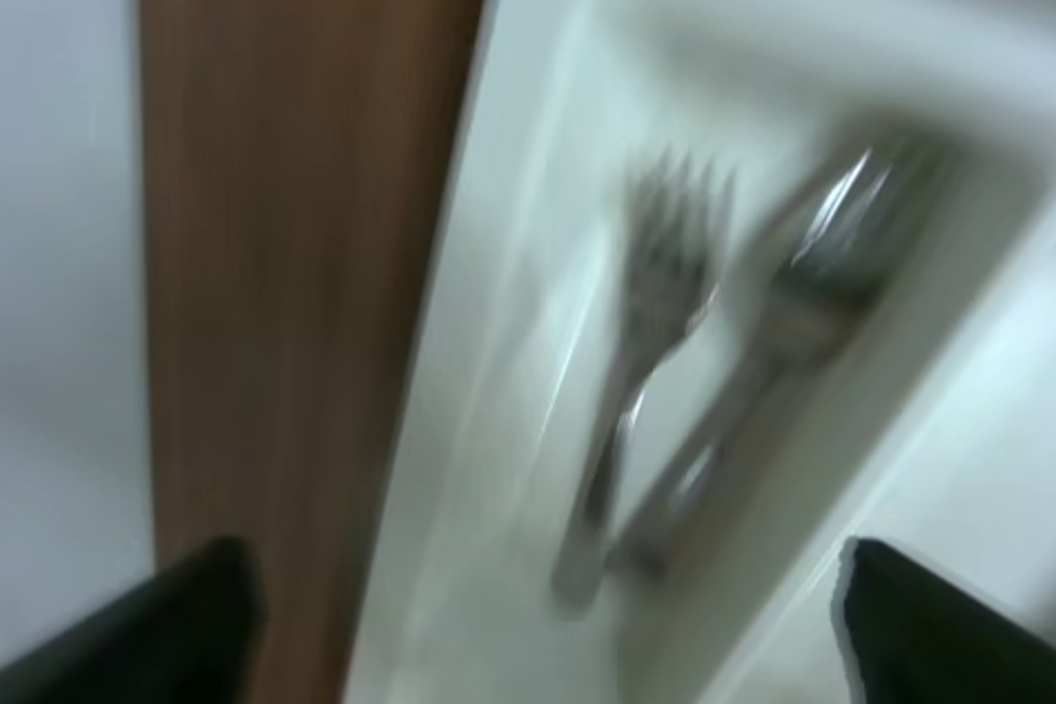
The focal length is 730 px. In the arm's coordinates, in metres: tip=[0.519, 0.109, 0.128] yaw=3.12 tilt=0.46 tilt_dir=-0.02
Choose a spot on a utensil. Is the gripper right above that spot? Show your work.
Utensil: pixel (869, 197)
Where the gripper would land: (748, 259)
Gap right in the picture ≈ 0.028 m
Gap up in the picture ≈ 0.022 m
Picture right, in the arm's axes = (cos(yaw), sin(yaw)) = (cos(3.12), sin(3.12)) = (-1.000, 0.022)
Picture up, in the arm's axes = (-sin(yaw), cos(yaw)) = (-0.022, -1.000)
Move = gap right · picture right + gap up · picture up = 0.028 · (-1.000, 0.022) + 0.022 · (-0.022, -1.000) = (-0.028, -0.021) m
Target = tip + move = (0.519, 0.109) + (-0.028, -0.021) = (0.491, 0.088) m
Distance to move = √((-0.028)² + (-0.021)²) = 0.035 m
Lined up (within 0.02 m)? 0.035 ≥ 0.02, so no
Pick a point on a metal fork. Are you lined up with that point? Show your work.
Metal fork: pixel (676, 208)
Where the gripper would land: (748, 259)
Gap right in the picture ≈ -0.021 m
Gap up in the picture ≈ 0.013 m
Picture right, in the arm's axes = (cos(yaw), sin(yaw)) = (cos(3.12), sin(3.12)) = (-1.000, 0.022)
Picture up, in the arm's axes = (-sin(yaw), cos(yaw)) = (-0.022, -1.000)
Move = gap right · picture right + gap up · picture up = -0.021 · (-1.000, 0.022) + 0.013 · (-0.022, -1.000) = (0.021, -0.013) m
Target = tip + move = (0.519, 0.109) + (0.021, -0.013) = (0.540, 0.096) m
Distance to move = √(0.021² + (-0.013)²) = 0.025 m
Lined up (within 0.02 m)? 0.025 ≥ 0.02, so no
